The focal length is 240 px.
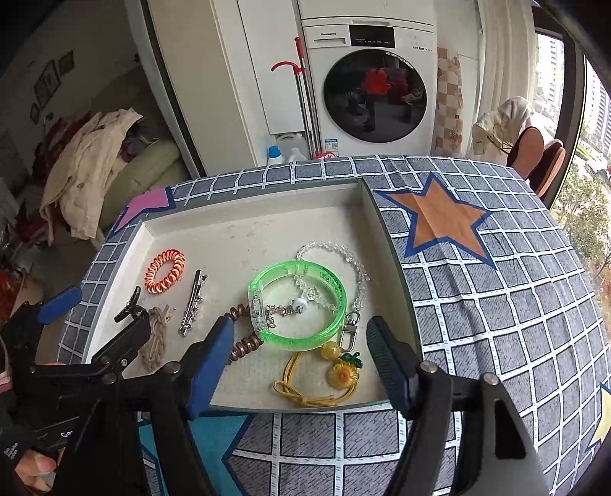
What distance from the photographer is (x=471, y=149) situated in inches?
27.58

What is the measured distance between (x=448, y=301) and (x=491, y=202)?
18.7 centimetres

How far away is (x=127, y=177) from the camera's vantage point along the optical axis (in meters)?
0.689

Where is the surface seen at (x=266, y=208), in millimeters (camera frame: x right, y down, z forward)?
(-37, -60, 261)

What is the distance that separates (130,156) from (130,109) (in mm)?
266

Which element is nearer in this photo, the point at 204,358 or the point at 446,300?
the point at 204,358

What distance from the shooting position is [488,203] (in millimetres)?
233

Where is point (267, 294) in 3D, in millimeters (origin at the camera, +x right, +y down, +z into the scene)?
(-28, 29, 200)

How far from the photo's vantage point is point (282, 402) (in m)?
0.143

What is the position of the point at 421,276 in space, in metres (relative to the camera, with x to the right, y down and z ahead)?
(0.109, 0.014, 0.190)

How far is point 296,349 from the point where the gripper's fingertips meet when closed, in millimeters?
33

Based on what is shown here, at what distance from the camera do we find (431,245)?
20.5 centimetres

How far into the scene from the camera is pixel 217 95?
2.275 ft

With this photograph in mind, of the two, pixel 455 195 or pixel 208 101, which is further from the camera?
pixel 208 101

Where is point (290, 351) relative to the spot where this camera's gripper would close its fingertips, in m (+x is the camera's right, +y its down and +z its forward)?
(-0.008, 0.032, 0.037)

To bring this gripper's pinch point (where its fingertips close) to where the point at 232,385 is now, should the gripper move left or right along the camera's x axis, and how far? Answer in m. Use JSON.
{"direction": "left", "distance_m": 0.051}

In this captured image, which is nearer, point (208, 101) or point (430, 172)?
point (430, 172)

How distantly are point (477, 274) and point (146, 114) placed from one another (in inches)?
52.84

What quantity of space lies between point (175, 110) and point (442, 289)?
3.563ft

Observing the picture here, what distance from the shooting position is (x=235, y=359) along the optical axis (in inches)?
6.36

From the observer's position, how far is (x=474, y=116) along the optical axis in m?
0.852

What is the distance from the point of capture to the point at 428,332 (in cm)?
15.7

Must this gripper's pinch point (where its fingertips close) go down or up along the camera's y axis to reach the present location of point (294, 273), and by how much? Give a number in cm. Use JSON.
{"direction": "up", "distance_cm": 2.5}

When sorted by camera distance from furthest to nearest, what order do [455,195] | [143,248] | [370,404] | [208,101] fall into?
1. [208,101]
2. [143,248]
3. [455,195]
4. [370,404]

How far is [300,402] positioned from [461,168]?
37.8cm

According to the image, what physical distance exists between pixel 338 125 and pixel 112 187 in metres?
1.062

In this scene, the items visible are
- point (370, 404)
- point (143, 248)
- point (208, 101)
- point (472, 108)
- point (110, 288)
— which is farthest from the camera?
point (472, 108)
